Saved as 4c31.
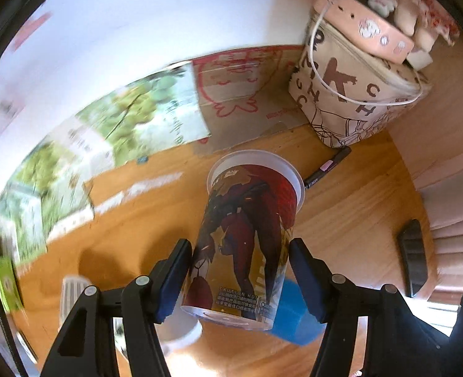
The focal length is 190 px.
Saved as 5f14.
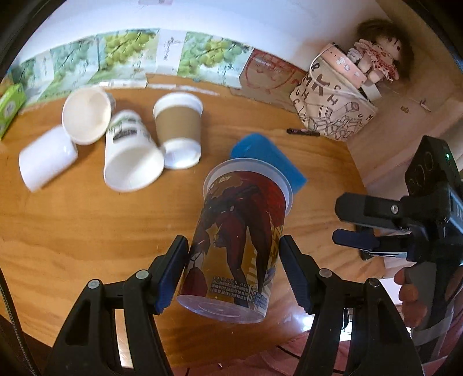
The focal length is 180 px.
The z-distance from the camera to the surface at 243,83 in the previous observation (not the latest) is 26.3 cm.
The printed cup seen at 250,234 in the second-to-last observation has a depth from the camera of 10.6 cm.
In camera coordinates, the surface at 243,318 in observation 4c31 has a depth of 7.4 cm.
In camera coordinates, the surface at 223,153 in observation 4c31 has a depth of 26.2 cm.
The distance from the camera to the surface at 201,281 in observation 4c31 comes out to 8.7 cm.
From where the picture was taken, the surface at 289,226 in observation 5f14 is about 25.9 cm away.
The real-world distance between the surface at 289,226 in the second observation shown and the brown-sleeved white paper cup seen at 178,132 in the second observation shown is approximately 20.5 cm.
